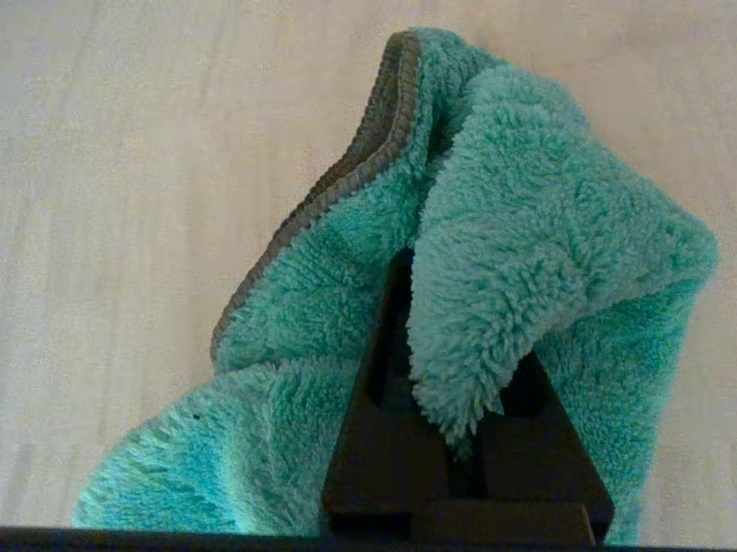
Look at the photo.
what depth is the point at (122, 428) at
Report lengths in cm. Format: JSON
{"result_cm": 17.5}
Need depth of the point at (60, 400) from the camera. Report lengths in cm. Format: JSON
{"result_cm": 18.4}
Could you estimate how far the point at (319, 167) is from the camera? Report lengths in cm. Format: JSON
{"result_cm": 19.1}
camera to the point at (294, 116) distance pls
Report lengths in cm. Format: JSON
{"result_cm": 20.1}
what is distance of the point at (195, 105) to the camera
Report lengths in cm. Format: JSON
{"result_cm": 21.4}
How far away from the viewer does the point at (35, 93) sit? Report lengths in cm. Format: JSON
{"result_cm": 23.7}
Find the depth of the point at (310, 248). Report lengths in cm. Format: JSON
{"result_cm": 13.3}
